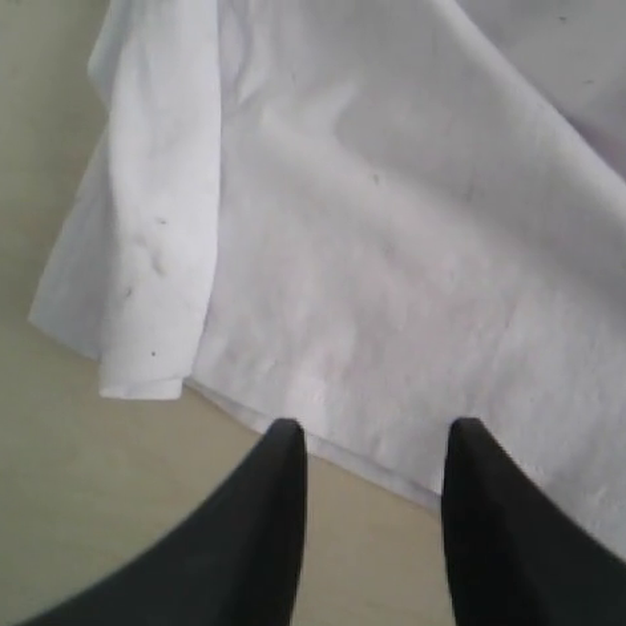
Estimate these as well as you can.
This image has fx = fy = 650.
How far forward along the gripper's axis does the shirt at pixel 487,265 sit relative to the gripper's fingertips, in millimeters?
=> 107mm
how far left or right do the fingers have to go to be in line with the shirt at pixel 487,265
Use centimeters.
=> right 3.8cm
